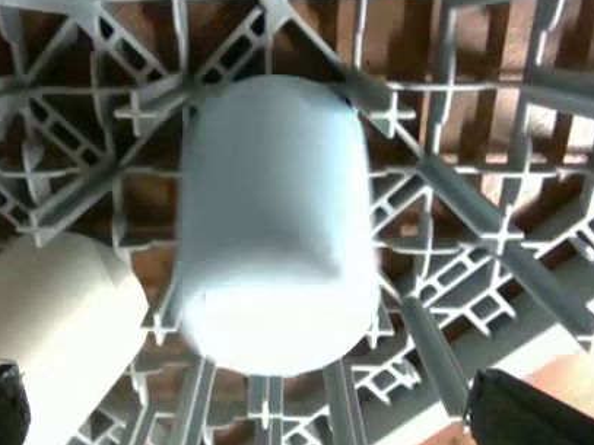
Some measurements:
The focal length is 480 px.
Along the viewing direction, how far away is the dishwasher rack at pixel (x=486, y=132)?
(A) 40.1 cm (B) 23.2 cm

(B) 23.2 cm

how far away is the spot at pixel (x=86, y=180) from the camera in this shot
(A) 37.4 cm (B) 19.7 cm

(B) 19.7 cm

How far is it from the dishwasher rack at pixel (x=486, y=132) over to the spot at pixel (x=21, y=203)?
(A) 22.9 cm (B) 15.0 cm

(A) 22.9 cm

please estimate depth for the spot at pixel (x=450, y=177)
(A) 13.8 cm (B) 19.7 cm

(B) 19.7 cm

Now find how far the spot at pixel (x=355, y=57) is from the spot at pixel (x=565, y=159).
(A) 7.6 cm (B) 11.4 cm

(B) 11.4 cm

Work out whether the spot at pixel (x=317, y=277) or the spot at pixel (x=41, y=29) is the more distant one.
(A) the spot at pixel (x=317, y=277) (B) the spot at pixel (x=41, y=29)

(B) the spot at pixel (x=41, y=29)

